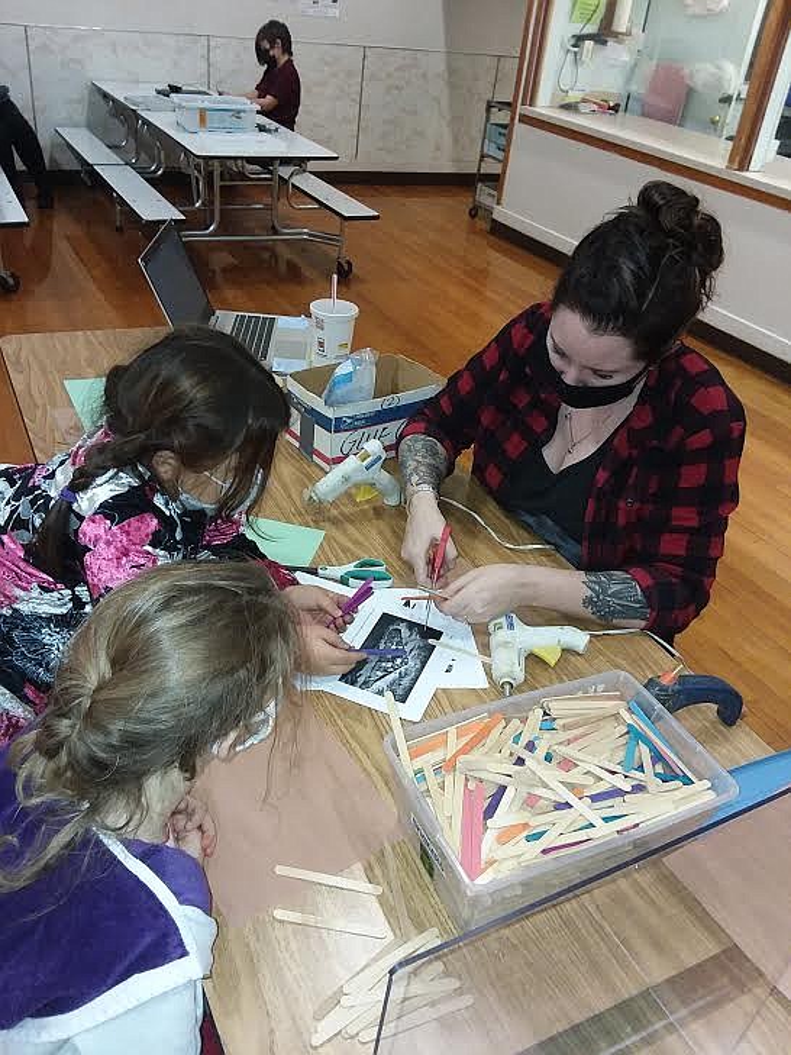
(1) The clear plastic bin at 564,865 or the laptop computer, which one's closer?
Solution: The clear plastic bin.
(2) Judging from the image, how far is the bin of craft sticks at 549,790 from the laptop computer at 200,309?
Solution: Looks like 121 cm.
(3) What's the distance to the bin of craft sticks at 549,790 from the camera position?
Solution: Maybe 127 cm.
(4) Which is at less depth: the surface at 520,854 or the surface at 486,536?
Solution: That would be the surface at 520,854.
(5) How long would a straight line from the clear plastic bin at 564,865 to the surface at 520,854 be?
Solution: They're about 4 cm apart.
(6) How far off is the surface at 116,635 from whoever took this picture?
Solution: It's roughly 110 cm from the lens.
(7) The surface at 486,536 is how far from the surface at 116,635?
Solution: Close to 72 cm.
